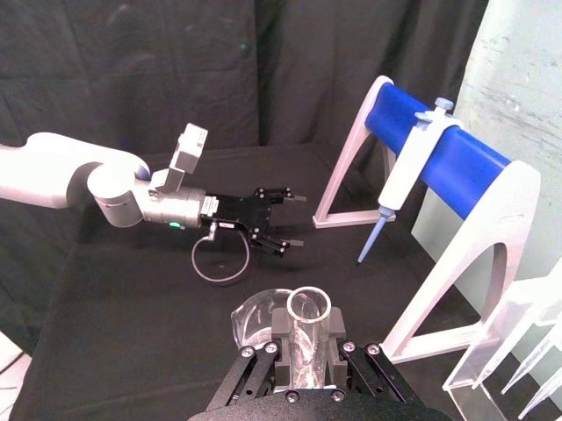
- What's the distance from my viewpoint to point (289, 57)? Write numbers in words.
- eighty centimetres
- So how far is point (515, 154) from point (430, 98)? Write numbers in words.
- twenty-three centimetres
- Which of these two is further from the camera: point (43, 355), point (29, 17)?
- point (29, 17)
